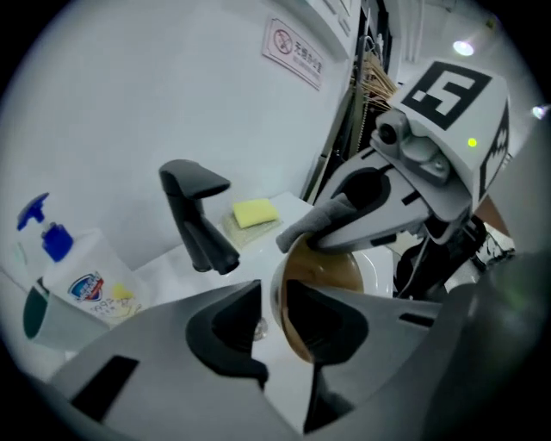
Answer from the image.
Quick sanity check: the basin @ (x=385, y=269) more than 50 cm out from the camera?
Answer: No
Quick sanity check: the surface at (x=249, y=228) more than 20 cm out from the camera?
Answer: Yes
Quick sanity check: the surface at (x=261, y=115) more than 40 cm out from the camera?
Answer: No
Quick sanity check: the surface at (x=368, y=158) more than 5 cm out from the camera?
Answer: Yes
